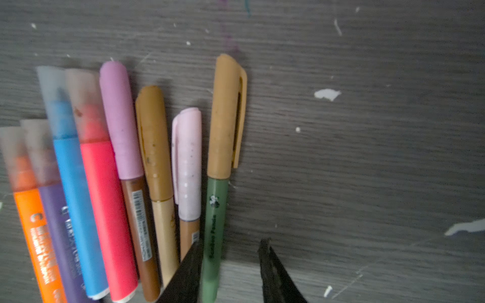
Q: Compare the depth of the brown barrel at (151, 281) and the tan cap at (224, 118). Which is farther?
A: the brown barrel
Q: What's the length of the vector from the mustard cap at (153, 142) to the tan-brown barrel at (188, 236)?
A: about 5.3 cm
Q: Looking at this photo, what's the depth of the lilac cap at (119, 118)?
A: about 9.0 cm
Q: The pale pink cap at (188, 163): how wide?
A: about 1.7 cm
